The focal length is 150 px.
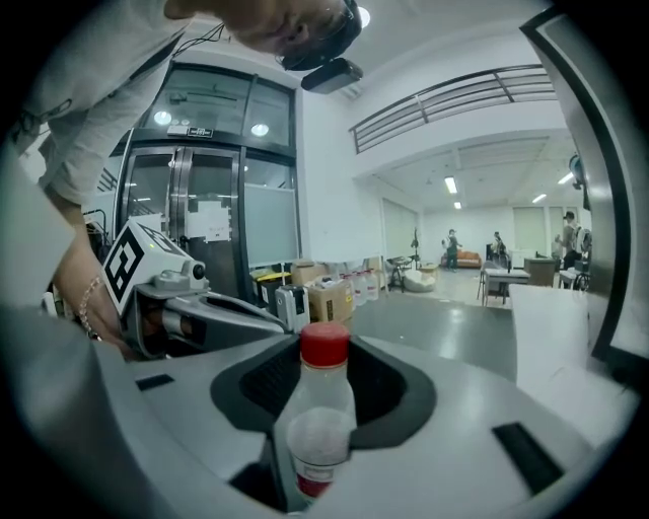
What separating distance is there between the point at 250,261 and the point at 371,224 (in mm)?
2771

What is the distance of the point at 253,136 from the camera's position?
196.5 cm

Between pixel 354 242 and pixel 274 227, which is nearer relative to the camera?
pixel 274 227

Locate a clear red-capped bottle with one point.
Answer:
(318, 412)

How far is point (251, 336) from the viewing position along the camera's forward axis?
0.100 meters

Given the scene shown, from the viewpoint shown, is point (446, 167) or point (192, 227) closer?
point (192, 227)

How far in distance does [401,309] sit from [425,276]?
2.512 m

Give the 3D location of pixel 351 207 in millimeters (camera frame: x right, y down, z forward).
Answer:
(503, -1093, 3037)

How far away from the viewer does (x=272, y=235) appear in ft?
7.607

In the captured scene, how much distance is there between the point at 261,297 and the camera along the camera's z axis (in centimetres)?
216.3

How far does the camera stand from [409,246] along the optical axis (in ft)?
18.073

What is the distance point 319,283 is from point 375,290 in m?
1.168

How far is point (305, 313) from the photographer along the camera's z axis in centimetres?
148.8

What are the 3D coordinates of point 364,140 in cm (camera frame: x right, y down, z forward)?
(82.5, -264.0, 280.1)

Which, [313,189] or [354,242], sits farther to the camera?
[354,242]

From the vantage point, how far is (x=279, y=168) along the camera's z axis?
2384 mm

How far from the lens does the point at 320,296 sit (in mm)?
1635

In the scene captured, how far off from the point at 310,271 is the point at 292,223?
999 millimetres
